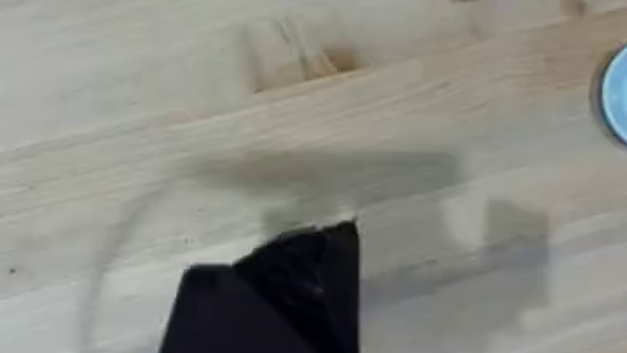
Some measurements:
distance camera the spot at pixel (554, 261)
42.5 centimetres.

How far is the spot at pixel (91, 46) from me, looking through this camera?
42.5 centimetres.

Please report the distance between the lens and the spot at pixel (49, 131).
42.2 centimetres.

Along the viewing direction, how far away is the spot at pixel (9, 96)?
42.3 centimetres.

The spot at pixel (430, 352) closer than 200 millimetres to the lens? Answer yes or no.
No.

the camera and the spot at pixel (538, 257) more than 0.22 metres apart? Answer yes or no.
Yes.

